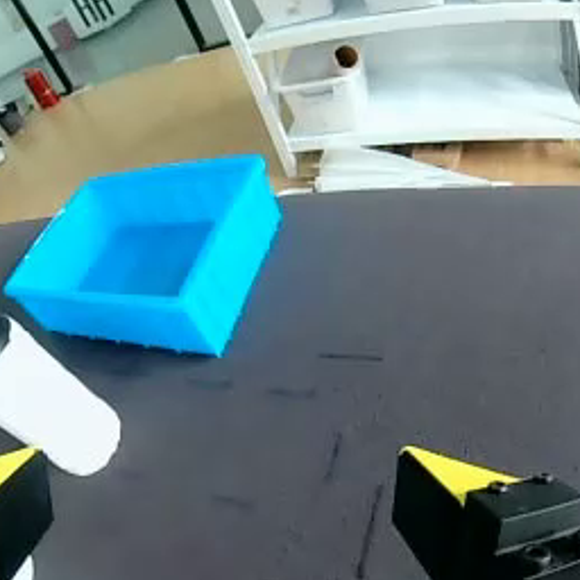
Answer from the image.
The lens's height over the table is 11.0 inches.
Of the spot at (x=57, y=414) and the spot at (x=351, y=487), the spot at (x=57, y=414) is higher.
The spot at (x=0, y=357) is 5.1 inches above the table.
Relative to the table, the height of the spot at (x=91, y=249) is 0.6 inches.
